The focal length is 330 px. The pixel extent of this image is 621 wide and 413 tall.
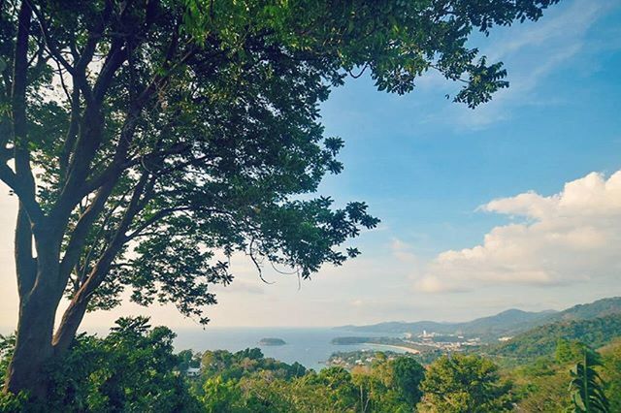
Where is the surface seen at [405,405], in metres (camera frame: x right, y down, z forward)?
(8.17, 17.23, 28.41)

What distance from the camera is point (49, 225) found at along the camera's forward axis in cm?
598

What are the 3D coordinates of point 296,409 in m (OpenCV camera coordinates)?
(-0.61, 8.83, 14.28)

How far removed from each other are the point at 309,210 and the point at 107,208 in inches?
256

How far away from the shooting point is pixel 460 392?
972 inches

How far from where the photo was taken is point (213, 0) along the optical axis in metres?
3.22

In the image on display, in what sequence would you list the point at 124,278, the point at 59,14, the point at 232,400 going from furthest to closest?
the point at 232,400
the point at 124,278
the point at 59,14

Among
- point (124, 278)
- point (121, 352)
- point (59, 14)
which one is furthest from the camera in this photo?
point (124, 278)

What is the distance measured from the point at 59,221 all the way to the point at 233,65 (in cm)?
432

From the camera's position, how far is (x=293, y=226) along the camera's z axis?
19.1 ft

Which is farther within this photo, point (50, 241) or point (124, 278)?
point (124, 278)

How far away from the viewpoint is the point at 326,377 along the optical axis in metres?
23.1

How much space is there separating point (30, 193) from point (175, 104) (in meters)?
3.25

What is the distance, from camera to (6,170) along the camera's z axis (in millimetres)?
5859

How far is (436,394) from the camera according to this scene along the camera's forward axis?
26078 millimetres

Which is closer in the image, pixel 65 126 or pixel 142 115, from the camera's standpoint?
pixel 142 115

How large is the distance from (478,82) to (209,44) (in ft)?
14.7

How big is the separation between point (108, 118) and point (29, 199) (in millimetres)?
2727

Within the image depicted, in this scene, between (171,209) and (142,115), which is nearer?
(142,115)

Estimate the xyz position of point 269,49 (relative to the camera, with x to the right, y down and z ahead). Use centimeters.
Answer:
(-69, -261, 548)

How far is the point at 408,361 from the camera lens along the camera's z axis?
3881cm

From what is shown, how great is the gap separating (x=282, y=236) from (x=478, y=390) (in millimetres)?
26268

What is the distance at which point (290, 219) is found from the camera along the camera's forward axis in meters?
5.72
